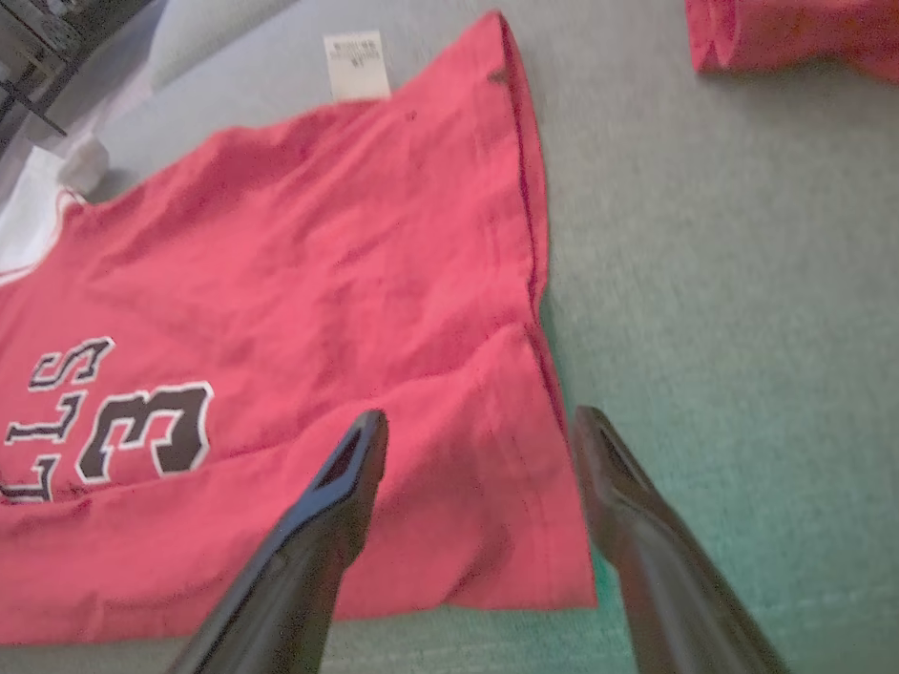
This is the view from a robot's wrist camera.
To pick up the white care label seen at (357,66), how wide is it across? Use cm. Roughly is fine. Close to 3 cm.
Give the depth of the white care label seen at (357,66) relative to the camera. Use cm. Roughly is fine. That's 22 cm.
